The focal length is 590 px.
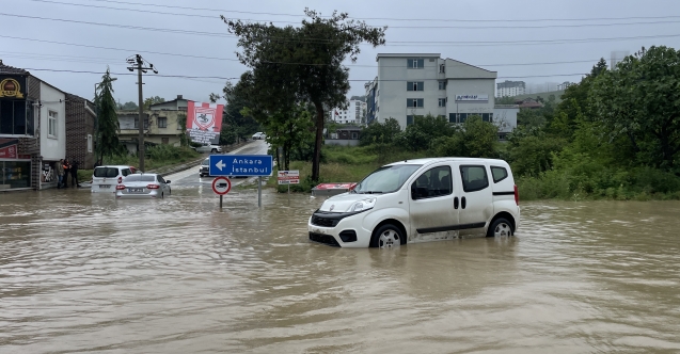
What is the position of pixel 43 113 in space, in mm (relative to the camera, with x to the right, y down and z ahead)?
(-16920, -3621, 33469)

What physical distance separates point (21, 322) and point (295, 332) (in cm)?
284

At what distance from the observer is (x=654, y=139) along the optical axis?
26938 millimetres

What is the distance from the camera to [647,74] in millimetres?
25016

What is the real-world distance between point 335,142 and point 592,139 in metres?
45.0

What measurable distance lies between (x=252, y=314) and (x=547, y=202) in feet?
64.0

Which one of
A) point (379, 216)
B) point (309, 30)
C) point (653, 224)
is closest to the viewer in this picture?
point (379, 216)

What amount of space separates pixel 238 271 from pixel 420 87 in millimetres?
65000

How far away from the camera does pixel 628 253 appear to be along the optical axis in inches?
403

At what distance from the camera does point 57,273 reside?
28.3 ft

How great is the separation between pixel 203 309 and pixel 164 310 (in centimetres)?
41

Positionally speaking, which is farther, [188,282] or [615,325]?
[188,282]

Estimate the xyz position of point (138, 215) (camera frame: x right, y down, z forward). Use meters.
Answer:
(-5.85, 1.13, 17.02)

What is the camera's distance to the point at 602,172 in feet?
86.6

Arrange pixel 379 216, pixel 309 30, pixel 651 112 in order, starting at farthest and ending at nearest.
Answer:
pixel 309 30
pixel 651 112
pixel 379 216

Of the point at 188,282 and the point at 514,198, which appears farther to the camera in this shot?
the point at 514,198

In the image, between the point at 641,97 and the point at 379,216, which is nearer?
the point at 379,216

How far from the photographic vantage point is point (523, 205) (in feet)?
71.4

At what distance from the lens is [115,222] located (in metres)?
15.4

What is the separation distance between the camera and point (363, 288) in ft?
24.1

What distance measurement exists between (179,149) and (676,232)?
177 ft

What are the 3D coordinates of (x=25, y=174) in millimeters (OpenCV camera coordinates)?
(-17368, -147, 32375)

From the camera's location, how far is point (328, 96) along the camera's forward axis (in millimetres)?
32719
